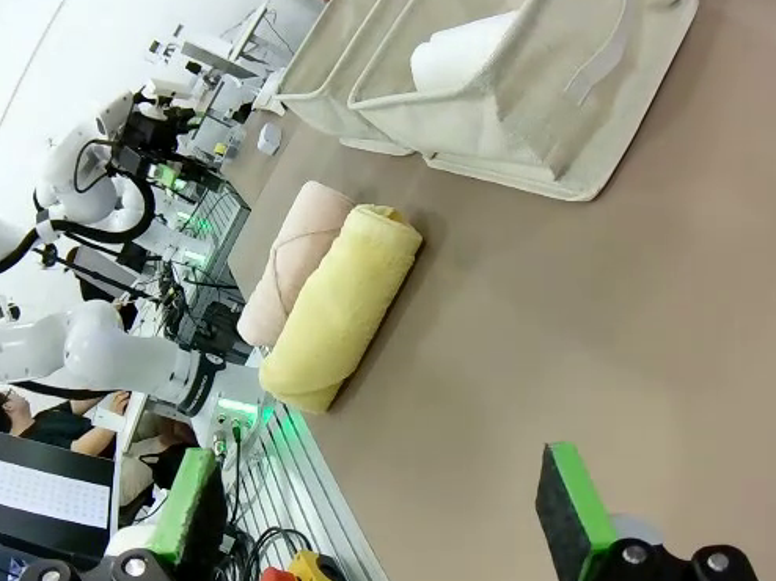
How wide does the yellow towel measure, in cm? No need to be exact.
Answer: 9
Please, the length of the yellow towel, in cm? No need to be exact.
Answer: 23
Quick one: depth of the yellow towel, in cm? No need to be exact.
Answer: 54
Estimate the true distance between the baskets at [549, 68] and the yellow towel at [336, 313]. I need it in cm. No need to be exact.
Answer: 30
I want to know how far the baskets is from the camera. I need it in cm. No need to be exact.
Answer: 34
